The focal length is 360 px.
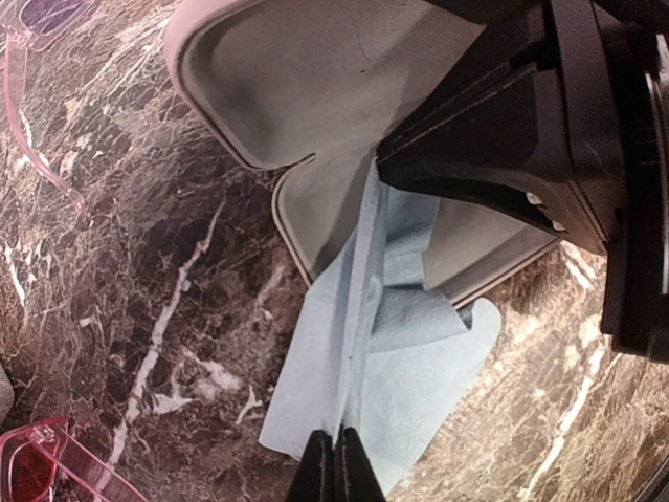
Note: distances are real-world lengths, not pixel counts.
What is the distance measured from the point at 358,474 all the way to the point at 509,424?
0.084 metres

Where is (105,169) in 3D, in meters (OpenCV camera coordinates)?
(-0.110, -0.039, 0.145)

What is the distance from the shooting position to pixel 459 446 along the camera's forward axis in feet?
0.391

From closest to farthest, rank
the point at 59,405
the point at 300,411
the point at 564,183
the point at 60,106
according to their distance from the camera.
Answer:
the point at 564,183 < the point at 300,411 < the point at 59,405 < the point at 60,106

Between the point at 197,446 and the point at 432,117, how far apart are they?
0.148 meters

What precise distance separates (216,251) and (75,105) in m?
0.128

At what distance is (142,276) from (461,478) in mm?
155

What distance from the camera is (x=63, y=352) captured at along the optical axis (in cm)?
13.6

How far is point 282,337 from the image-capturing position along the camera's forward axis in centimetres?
13.0

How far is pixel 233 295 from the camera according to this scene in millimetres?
133

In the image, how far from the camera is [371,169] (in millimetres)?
123

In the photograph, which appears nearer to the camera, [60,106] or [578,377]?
[578,377]

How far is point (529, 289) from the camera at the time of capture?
4.89 inches

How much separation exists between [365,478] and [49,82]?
0.846 feet

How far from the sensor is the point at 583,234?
0.247ft

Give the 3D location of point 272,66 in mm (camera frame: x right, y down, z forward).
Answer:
(-16, -49, 87)

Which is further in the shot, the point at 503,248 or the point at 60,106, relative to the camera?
the point at 60,106

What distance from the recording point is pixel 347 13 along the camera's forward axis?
80 mm

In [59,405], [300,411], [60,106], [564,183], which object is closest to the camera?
[564,183]

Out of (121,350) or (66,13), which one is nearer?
(121,350)

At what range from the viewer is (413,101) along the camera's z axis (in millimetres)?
120

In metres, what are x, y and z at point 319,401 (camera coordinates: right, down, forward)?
(-0.005, 0.048, 0.108)

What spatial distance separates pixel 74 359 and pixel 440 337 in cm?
16.3
